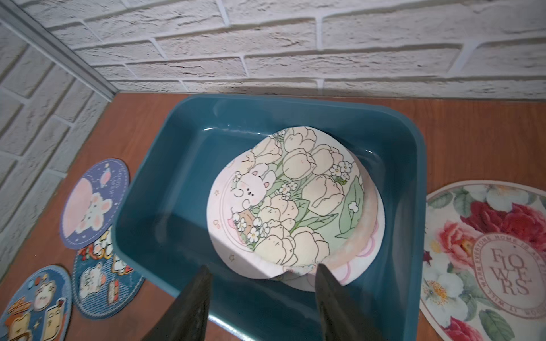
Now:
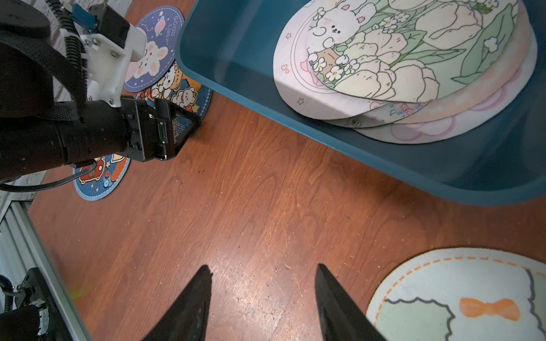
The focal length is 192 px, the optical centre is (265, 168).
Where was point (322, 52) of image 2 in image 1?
[242, 213]
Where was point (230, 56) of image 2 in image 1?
[169, 211]
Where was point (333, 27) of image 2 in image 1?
[248, 190]
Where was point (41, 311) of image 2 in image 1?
out of view
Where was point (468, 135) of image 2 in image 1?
[361, 278]
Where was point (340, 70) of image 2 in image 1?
[257, 232]
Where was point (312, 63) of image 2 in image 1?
[236, 222]
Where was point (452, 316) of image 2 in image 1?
out of view
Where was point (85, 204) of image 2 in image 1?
out of view
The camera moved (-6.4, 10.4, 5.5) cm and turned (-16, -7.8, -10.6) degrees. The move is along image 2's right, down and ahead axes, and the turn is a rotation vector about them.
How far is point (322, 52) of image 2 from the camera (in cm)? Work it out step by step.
Match in image 1: (242, 213)
Lens distortion: small, but non-square pixels can throw off triangulation
Depth ≈ 22.3 cm
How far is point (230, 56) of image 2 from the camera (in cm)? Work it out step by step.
Match in image 1: (169, 211)
Lens distortion: small, but non-square pixels can throw off triangulation
Depth ≈ 28.8 cm
